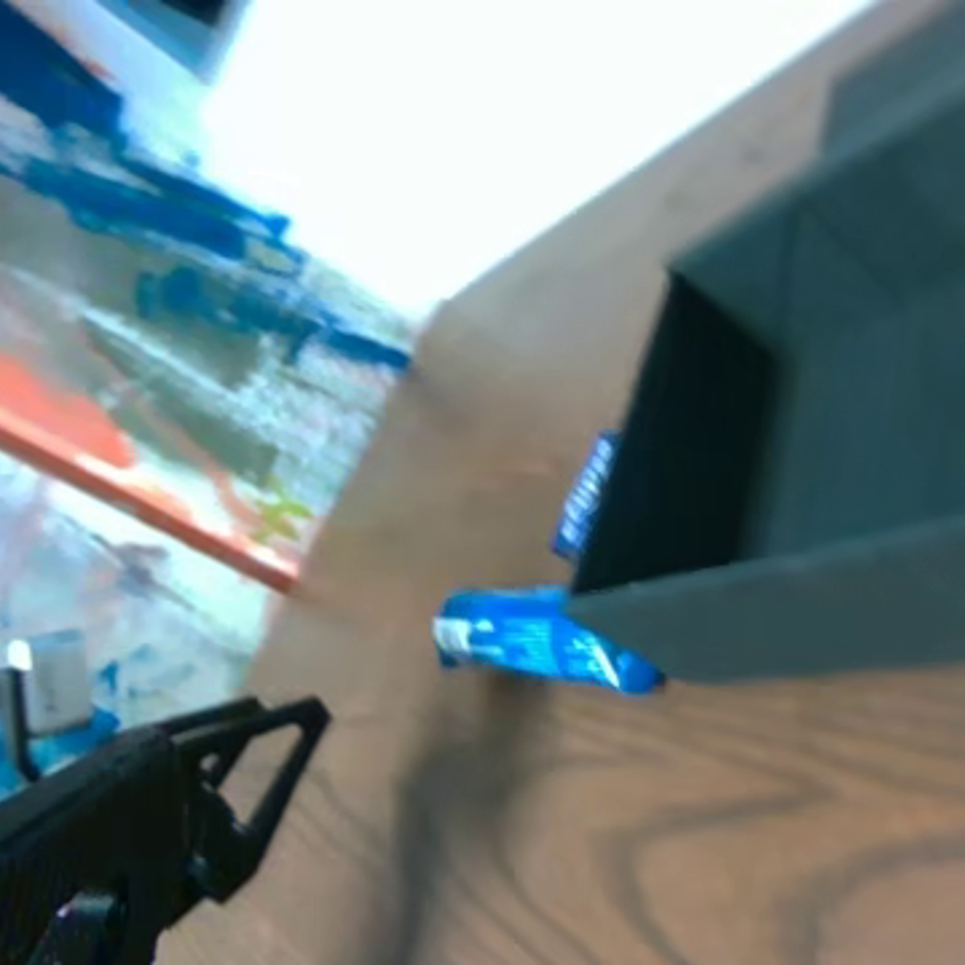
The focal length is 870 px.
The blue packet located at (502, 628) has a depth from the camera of forty-five centimetres.
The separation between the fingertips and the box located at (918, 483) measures twenty-seven centimetres.
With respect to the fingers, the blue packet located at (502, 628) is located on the left.
